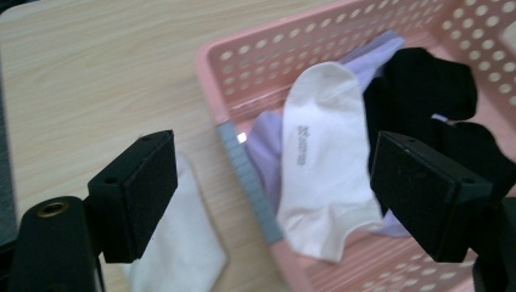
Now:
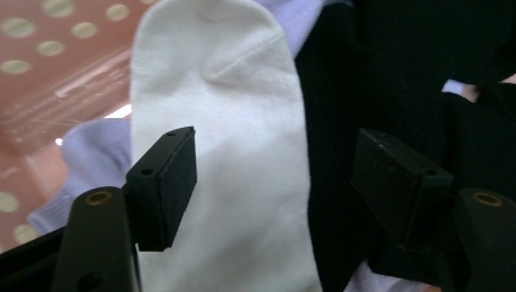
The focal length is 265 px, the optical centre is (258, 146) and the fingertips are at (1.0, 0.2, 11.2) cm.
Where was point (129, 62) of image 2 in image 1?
[289, 89]
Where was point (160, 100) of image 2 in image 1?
[295, 109]
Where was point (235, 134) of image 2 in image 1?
[330, 128]
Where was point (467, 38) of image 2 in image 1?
[445, 97]
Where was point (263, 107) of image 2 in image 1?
[344, 116]
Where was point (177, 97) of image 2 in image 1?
[303, 109]
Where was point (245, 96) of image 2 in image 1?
[336, 111]
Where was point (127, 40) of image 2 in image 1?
[286, 81]
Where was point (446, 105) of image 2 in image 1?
[435, 125]
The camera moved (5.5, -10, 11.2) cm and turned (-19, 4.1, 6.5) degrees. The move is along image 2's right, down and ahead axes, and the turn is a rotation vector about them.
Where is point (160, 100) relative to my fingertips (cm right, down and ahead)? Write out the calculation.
Same point in image 1: (295, 109)
Lens distortion: small
Without the rotation = (295, 109) rotated by (19, -4.1, -6.5) degrees = (269, 9)
Parallax in x = 269 − 160 = 109 px
Pixels from centre = 269 − 258 = 11 px
Depth = (focal length × move right − pixels from centre × move ahead) / parallax = (265 × 5.5 − 11 × 11.2) / 109 = (1457.5 − 123.2) / 109 = 1334.3 / 109 = 12.2 cm
Right of the camera = (x − centre x) × depth / focal length = (160 − 258) × 12.2 / 265 = -4.5 cm
Down from the camera = (y − centre y) × depth / focal length = (100 − 146) × 12.2 / 265 = -2.1 cm
From the fingertips = (right, down, depth) − fingertips = (-4.5, -2.1, 12.2) − (1.0, 0.2, 11.2) = (-5.5, -2.3, 1.0) cm
If I closed now, would that point be between the fingertips? no
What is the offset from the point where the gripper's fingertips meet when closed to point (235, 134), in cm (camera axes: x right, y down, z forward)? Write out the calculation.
Same point in image 1: (330, 128)
Lens distortion: small
Without the rotation = (330, 128) rotated by (19, -4.1, -6.5) degrees = (307, 28)
Parallax in y = 28 − 134 = -106 px
Pixels from centre = 28 − 146 = -118 px
Depth = (focal length × move down − pixels from centre × move ahead) / parallax = (265 × (-10) − (-118) × 11.2) / (-106) = (-2650 − (-1321.6)) / (-106) = -1328.4 / (-106) = 12.5 cm
Right of the camera = (x − centre x) × depth / focal length = (235 − 258) × 12.5 / 265 = -1.1 cm
Down from the camera = (y − centre y) × depth / focal length = (134 − 146) × 12.5 / 265 = -0.6 cm
From the fingertips = (right, down, depth) − fingertips = (-1.1, -0.6, 12.5) − (1.0, 0.2, 11.2) = (-2.1, -0.8, 1.3) cm
If I closed now, would that point be between the fingertips? no
